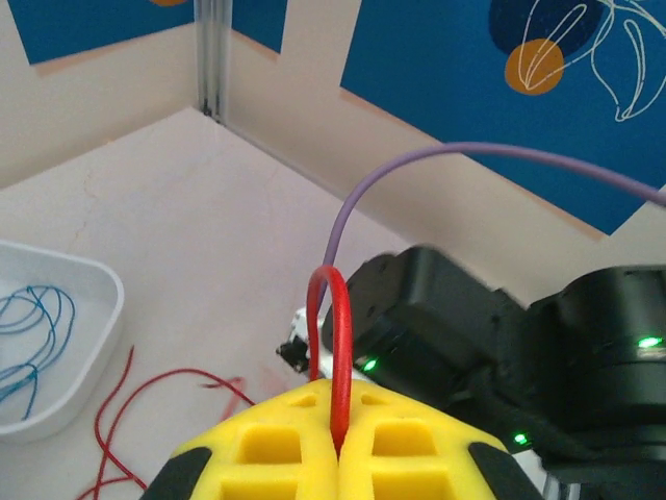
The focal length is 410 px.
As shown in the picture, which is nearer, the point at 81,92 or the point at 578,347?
the point at 578,347

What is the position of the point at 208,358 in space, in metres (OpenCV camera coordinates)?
(-0.130, 0.114, 0.424)

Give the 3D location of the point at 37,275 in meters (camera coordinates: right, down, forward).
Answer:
(-0.295, 0.026, 0.404)

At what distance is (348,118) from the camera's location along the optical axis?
62.3 centimetres

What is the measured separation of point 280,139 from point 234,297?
0.348 metres

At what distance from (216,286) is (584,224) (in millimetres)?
467

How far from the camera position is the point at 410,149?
0.595 m

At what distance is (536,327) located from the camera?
0.196 metres

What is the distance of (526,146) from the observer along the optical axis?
50.7 centimetres

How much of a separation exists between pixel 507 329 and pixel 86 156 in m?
0.597

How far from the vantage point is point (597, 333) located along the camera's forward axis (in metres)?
0.169

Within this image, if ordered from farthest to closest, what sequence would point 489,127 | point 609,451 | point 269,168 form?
point 269,168
point 489,127
point 609,451

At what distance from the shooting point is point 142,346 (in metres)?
0.417

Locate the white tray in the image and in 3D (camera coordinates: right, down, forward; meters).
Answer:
[99, 344], at (-0.200, 0.081, 0.347)

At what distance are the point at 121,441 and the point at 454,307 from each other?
338mm

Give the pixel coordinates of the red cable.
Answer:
[340, 365]

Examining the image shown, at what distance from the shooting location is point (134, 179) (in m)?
0.563

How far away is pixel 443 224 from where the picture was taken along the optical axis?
2.079 ft

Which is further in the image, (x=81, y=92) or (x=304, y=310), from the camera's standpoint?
(x=81, y=92)
